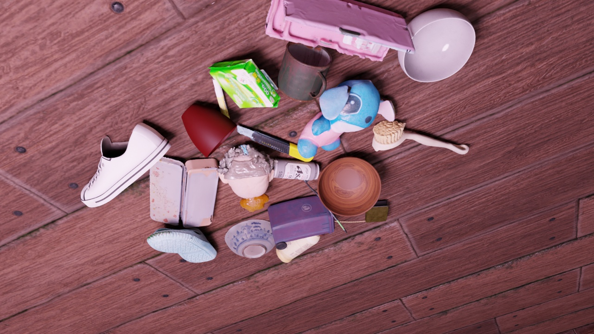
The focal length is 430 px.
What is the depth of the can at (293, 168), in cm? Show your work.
Edges: (273, 168), (319, 172)
True size ≈ 10.6 cm
Size in the image = √((319 − 273)² + (172 − 168)²) = 46 px
Depth = focal length × true size ÷ size in the image = 430 × 10.6 ÷ 46 = 99.1 cm
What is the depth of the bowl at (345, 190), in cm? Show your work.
Edges: (318, 186), (381, 186)
True size ≈ 15.0 cm
Size in the image = 381 − 318 = 63 px
Depth = focal length × true size ÷ size in the image = 430 × 15.0 ÷ 63 = 102.4 cm
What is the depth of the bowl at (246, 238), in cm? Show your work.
Edges: (224, 238), (273, 238)
True size ≈ 13.5 cm
Size in the image = 273 − 224 = 49 px
Depth = focal length × true size ÷ size in the image = 430 × 13.5 ÷ 49 = 118.5 cm
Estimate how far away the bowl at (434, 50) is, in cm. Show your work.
Edges: (397, 52), (472, 52)
True size ≈ 13.6 cm
Size in the image = 472 − 397 = 75 px
Depth = focal length × true size ÷ size in the image = 430 × 13.6 ÷ 75 = 78.0 cm
